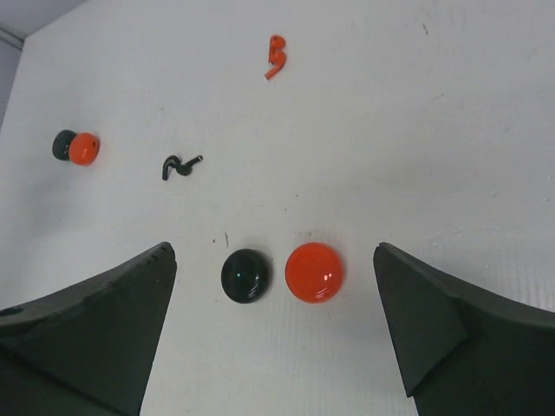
### You're trying to reach the red disc at pixel (x=315, y=272). Move left or right? Format: JSON
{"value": "right"}

### How far left/right must the TCP travel to sit in line with the black disc at pixel (x=245, y=270)? Give it in inches. Format: JSON Use signs: + is right.
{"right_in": -1.1}

### What's the forward offset of the red disc at pixel (x=315, y=272) from the fingertips along the tool axis? Give it in inches. Format: JSON
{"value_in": 2.0}

### Tool tip moves 6.4 inches along its heading. Still short of the black disc at pixel (x=245, y=270) afterwards? Format: JSON
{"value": false}

